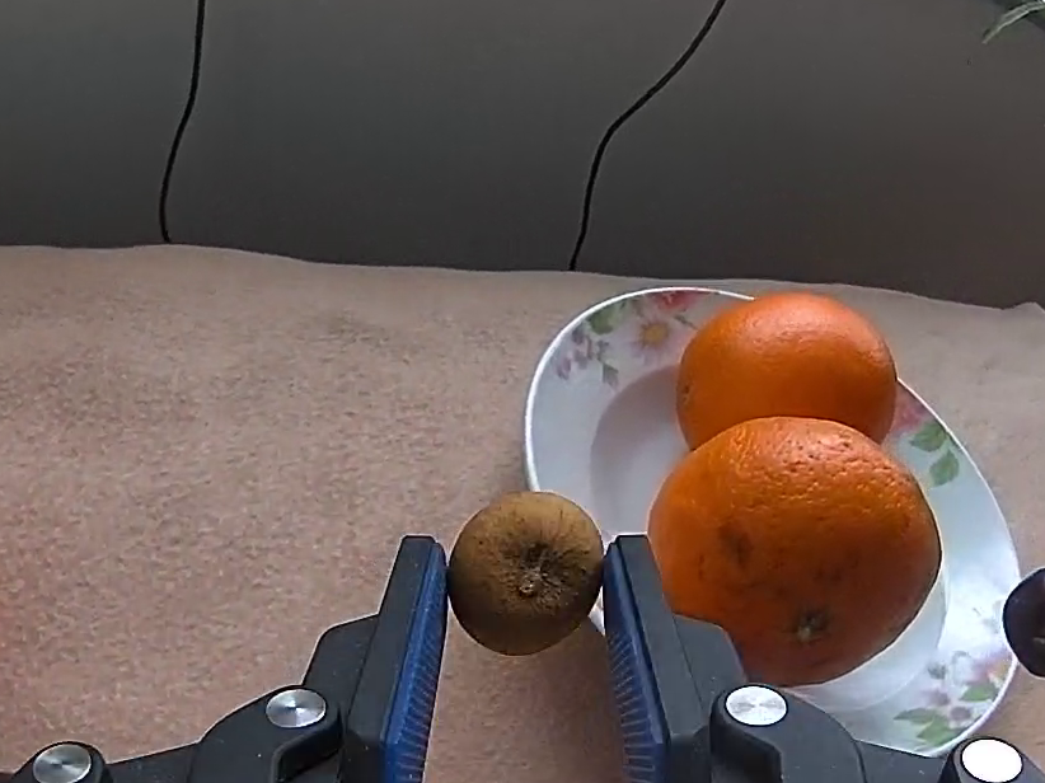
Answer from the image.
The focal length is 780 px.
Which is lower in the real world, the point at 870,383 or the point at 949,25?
The point at 870,383

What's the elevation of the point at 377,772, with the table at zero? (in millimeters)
97 millimeters

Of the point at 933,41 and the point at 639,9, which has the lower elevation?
The point at 639,9

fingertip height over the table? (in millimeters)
67 millimeters

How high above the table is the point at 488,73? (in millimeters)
21 millimeters

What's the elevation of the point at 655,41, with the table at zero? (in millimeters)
57 millimeters

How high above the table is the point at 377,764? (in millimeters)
97 millimeters

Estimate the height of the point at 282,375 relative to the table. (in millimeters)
0 millimeters

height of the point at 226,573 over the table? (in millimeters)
0 millimeters

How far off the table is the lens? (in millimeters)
177 millimeters

